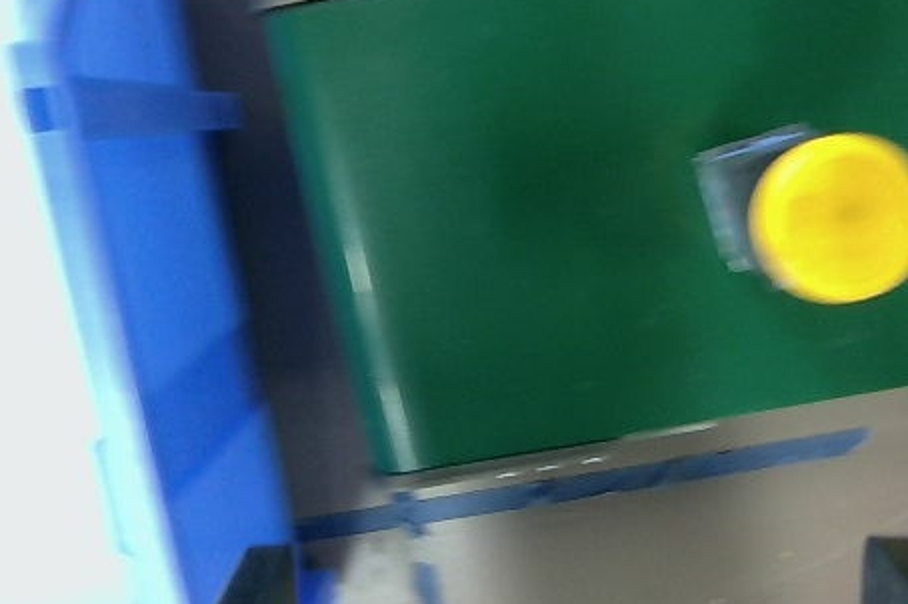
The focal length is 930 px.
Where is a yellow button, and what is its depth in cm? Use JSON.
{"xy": [843, 219], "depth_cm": 24.3}
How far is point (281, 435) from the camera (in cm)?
36.9
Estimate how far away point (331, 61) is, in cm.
27.9
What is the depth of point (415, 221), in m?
0.285
